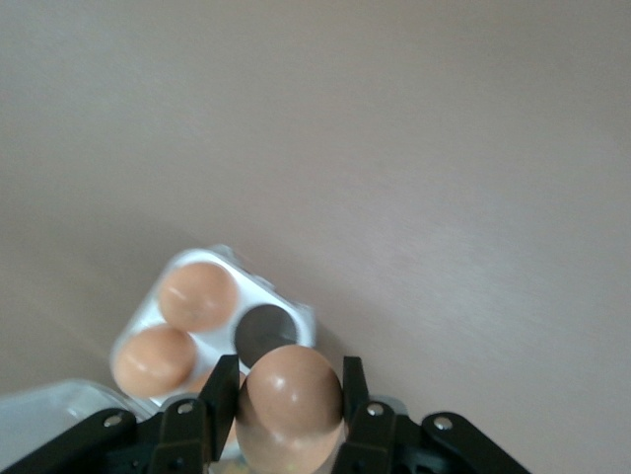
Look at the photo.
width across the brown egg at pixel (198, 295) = 0.05 m.
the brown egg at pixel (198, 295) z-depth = 0.23 m.
